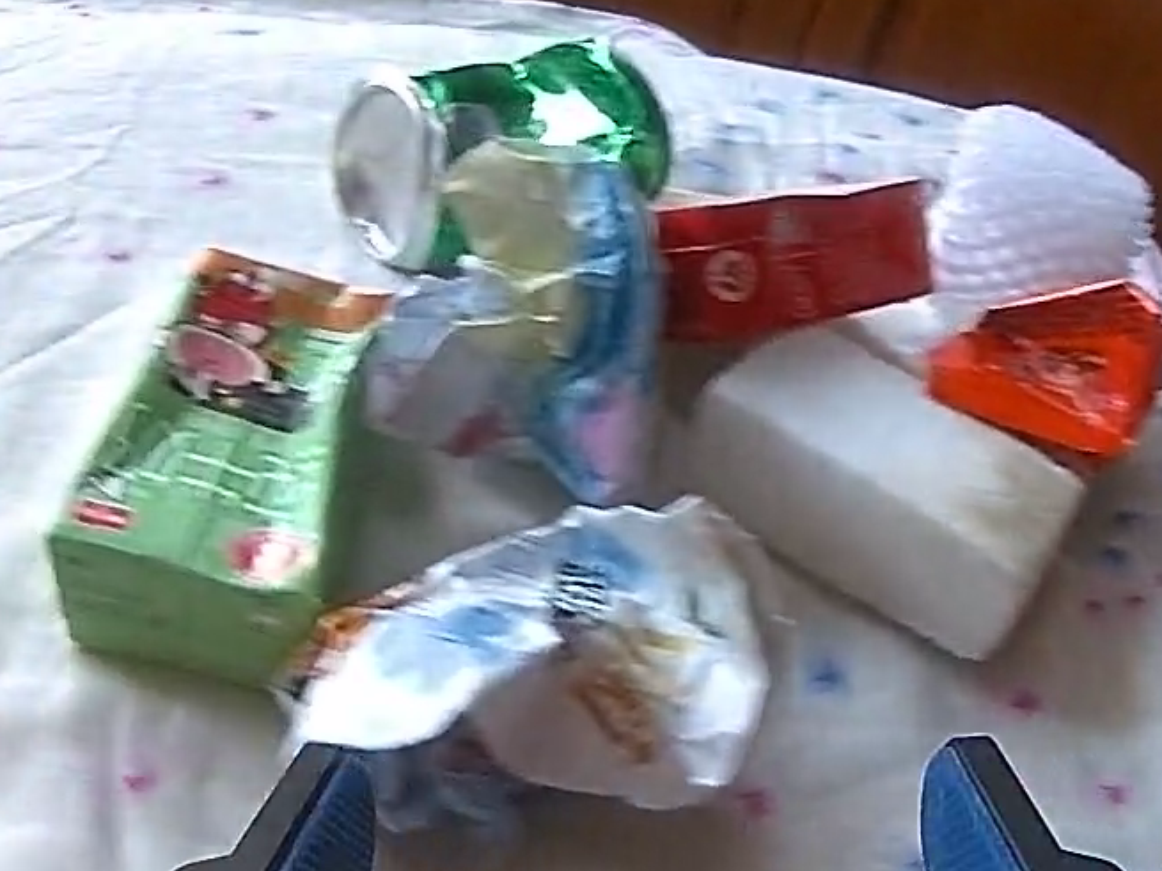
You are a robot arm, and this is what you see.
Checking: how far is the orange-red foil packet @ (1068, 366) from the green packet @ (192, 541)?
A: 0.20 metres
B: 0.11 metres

A

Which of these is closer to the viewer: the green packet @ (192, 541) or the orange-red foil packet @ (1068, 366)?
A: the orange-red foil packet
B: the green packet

B

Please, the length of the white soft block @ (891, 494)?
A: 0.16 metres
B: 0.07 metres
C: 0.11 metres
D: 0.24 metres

B

